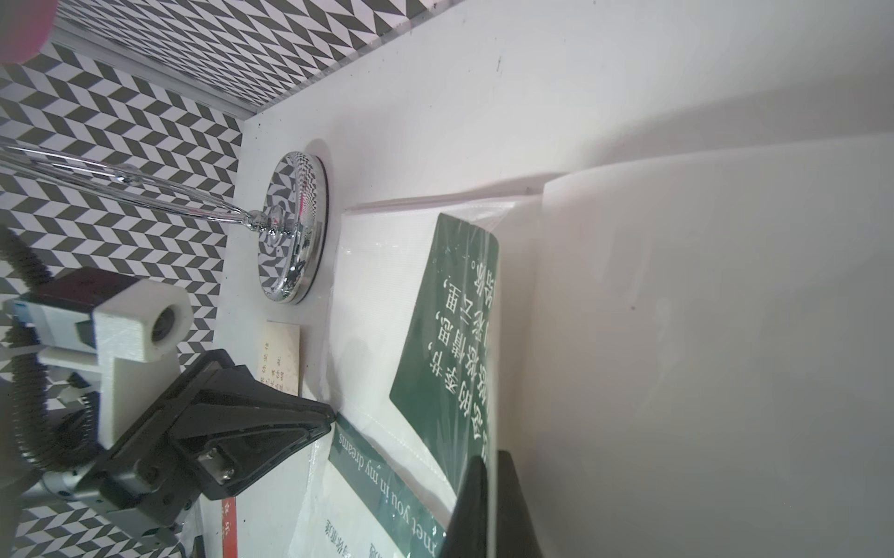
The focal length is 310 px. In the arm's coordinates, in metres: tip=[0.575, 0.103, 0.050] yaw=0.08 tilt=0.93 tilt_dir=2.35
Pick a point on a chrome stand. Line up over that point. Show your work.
Chrome stand: at (290, 223)
Going straight down, the gripper lands at: (523, 445)
Offset right in the image ≈ -0.255 m
Offset up in the image ≈ 0.148 m
Image right, in the arm's axes = (cos(yaw), sin(yaw)) = (cos(0.08), sin(0.08)) = (0.997, 0.080)
Image up, in the arm's axes = (-sin(yaw), cos(yaw)) = (-0.080, 0.997)
Move = offset right * image right + offset up * image up = -0.255 * (0.997, 0.080) + 0.148 * (-0.080, 0.997) = (-0.266, 0.127) m
New position = tip + move = (0.575, 0.103) + (-0.266, 0.127) = (0.309, 0.230) m
Length of the move = sqrt((-0.266)^2 + 0.127^2) = 0.295 m
Lined up before the move (within 0.02 m)? 0.295 >= 0.02, so no
